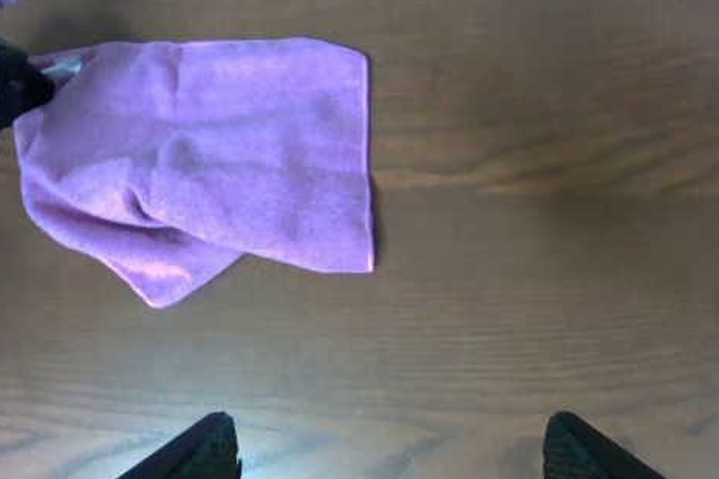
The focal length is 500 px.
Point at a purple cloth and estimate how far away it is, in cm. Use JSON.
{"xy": [195, 150], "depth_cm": 34.9}
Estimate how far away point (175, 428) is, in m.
0.349
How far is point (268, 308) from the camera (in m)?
0.364
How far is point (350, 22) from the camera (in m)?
0.405
